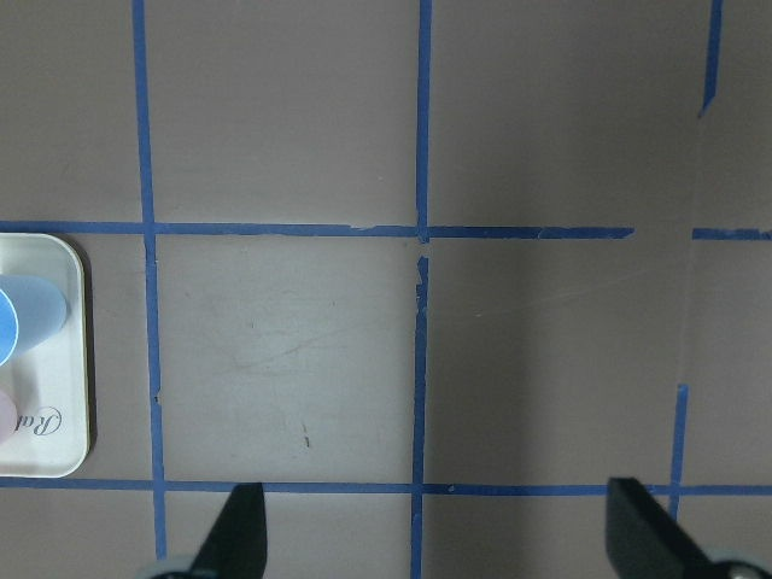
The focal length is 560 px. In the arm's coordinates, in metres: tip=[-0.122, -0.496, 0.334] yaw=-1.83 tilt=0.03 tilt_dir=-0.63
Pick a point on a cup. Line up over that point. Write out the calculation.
Cup: at (33, 306)
Where the gripper would land: (402, 321)
Error right in the image: about -0.291 m
Error up in the image: about 0.026 m
Image right, in the arm's axes = (cos(yaw), sin(yaw)) = (cos(-1.83), sin(-1.83)) = (-0.256, -0.967)
Image up, in the arm's axes = (-sin(yaw), cos(yaw)) = (0.967, -0.256)
Move = error right * image right + error up * image up = -0.291 * (-0.256, -0.967) + 0.026 * (0.967, -0.256) = (0.100, 0.275) m
New position = tip + move = (-0.122, -0.496) + (0.100, 0.275) = (-0.022, -0.221) m
Distance to move = sqrt(0.100^2 + 0.275^2) = 0.293 m
Lined up to begin with (within 0.02 m)? 0.293 >= 0.02, so no
